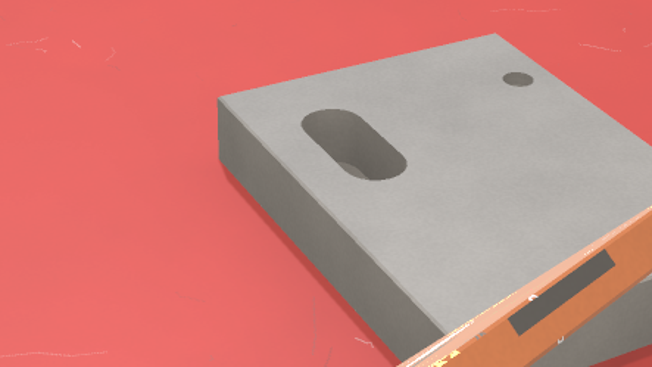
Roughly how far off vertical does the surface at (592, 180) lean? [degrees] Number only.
90

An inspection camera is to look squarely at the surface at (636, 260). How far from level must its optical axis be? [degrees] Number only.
50

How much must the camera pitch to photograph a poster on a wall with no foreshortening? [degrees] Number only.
32

